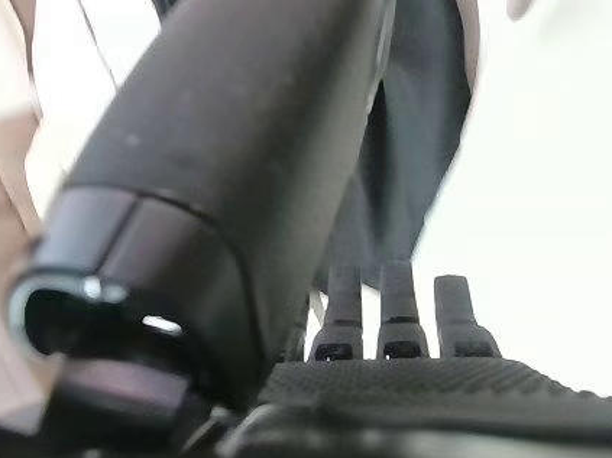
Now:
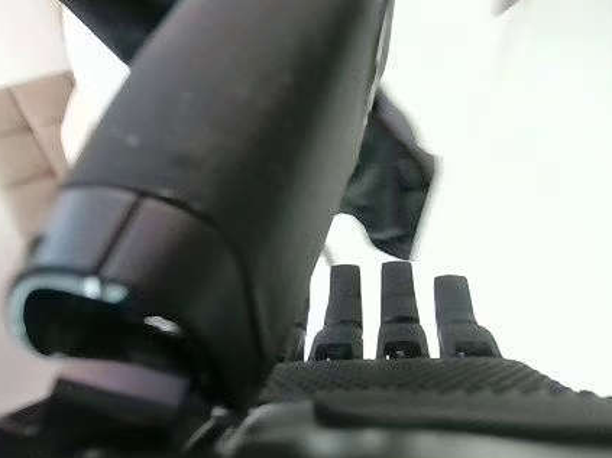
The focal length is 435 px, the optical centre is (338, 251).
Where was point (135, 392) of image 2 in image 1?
on the gripper
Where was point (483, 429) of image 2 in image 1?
on the gripper
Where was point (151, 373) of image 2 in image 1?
on the gripper
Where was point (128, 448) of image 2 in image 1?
on the gripper
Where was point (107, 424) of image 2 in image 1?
on the gripper
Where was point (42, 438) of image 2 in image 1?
on the gripper
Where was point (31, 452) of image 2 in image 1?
on the gripper
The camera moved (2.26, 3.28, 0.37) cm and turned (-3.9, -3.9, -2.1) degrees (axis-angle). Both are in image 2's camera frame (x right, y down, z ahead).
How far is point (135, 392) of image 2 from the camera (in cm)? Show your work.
Match in image 1: it moves with the camera, so can't triangulate
Estimated depth ≈ 5.1 cm
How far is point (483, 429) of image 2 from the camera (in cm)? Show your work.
Match in image 1: it moves with the camera, so can't triangulate
Estimated depth ≈ 5.8 cm
